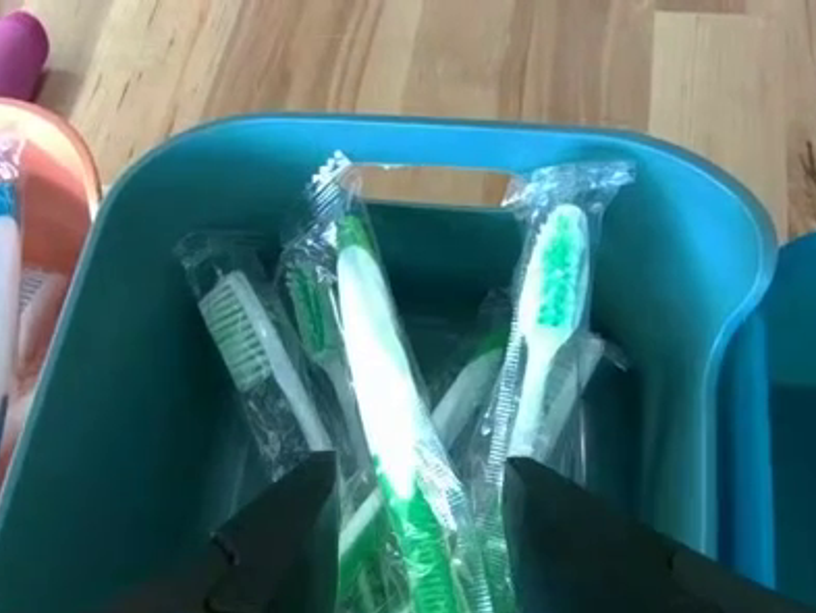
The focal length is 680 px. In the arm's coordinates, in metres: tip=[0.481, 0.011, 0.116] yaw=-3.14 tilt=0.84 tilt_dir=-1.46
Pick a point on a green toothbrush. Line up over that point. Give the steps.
Green toothbrush: pixel (389, 449)
Spot straight below the gripper: (431, 546)
Gap right in the image ≈ -0.008 m
Gap up in the image ≈ 0.020 m
Image right, in the arm's axes = (cos(yaw), sin(yaw)) = (cos(-3.14), sin(-3.14)) = (-1.000, -0.002)
Image up, in the arm's axes = (-sin(yaw), cos(yaw)) = (0.002, -1.000)
Move = gap right × image right + gap up × image up = -0.008 × (-1.000, -0.002) + 0.020 × (0.002, -1.000) = (0.008, -0.020) m
New position = tip + move = (0.481, 0.011) + (0.008, -0.020) = (0.489, -0.009) m
Length of the move = √(0.008² + (-0.020)²) = 0.022 m
Already lined up (within 0.02 m)? 0.022 ≥ 0.02, so no
